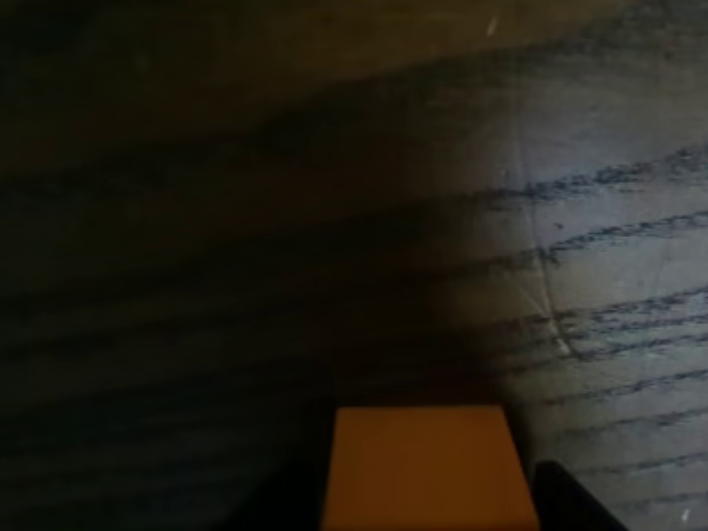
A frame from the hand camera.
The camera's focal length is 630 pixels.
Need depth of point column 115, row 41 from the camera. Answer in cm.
8.2
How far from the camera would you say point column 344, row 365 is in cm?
9.4
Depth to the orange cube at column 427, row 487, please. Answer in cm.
7.9
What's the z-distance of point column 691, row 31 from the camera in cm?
7.7
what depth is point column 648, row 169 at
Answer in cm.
8.3
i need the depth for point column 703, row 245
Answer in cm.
8.6
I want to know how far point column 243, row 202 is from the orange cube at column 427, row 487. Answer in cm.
4.5
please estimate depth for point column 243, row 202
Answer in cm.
8.8
